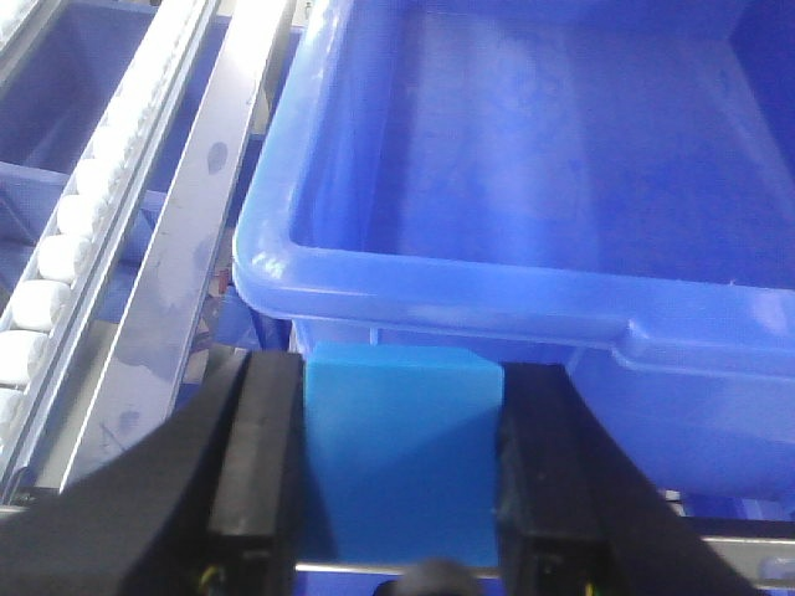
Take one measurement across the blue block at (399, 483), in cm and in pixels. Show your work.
Physical size: about 3.6 cm
Opposite edges: (397, 562), (405, 346)
Apparent size = sqrt((405 - 397)^2 + (562 - 346)^2) = 216 px
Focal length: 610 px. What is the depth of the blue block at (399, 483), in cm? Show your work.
Depth = focal length * physical size / apparent size = 610 * 3.6 / 216 = 10.2 cm
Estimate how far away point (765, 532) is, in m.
0.303
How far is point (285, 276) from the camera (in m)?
0.180
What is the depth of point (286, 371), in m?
0.106
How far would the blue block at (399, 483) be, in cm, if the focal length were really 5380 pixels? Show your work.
Depth = focal length * physical size / apparent size = 5380 * 3.6 / 216 = 89.7 cm
